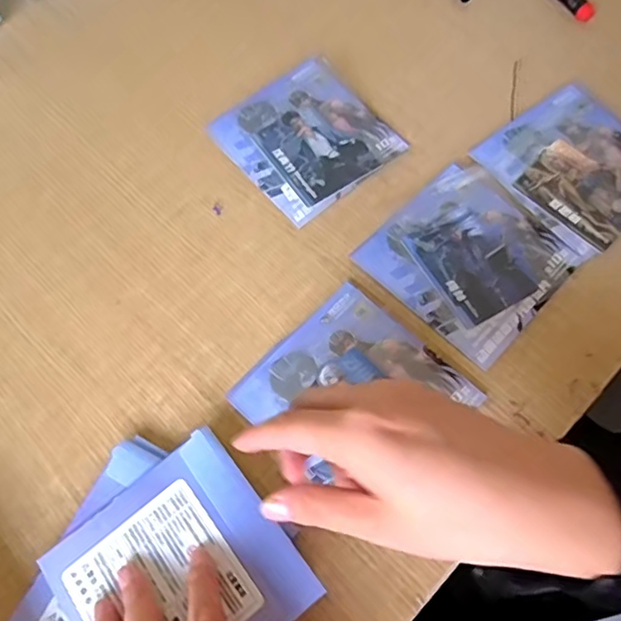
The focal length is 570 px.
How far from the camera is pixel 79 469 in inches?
15.75

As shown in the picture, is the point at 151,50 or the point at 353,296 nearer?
the point at 353,296

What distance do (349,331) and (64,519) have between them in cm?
23.4

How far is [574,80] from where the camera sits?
531 millimetres

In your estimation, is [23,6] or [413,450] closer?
[413,450]

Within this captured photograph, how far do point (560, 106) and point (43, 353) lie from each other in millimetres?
486

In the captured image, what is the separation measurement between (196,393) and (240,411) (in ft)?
0.12

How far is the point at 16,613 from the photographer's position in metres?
0.35

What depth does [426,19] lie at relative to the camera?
58.8 cm

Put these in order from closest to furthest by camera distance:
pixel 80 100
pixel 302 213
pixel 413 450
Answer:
pixel 413 450 → pixel 302 213 → pixel 80 100

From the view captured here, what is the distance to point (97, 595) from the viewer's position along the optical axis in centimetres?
35.2

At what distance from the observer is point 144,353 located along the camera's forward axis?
43.5cm

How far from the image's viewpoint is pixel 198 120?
20.59 inches

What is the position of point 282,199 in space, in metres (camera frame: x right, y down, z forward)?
(-0.024, -0.095, 0.487)

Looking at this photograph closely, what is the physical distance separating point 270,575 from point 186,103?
1.341 feet

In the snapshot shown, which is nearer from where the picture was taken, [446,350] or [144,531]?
[144,531]

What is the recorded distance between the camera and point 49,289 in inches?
17.97

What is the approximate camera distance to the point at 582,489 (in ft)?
0.89

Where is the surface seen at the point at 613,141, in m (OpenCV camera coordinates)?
(0.263, -0.147, 0.499)

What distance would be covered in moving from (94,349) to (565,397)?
0.35 metres

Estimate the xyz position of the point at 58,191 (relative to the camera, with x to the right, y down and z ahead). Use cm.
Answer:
(-21.8, -10.3, 49.7)

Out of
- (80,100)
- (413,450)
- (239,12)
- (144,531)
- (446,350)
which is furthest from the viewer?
(239,12)

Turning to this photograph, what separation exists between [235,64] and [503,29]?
270 mm
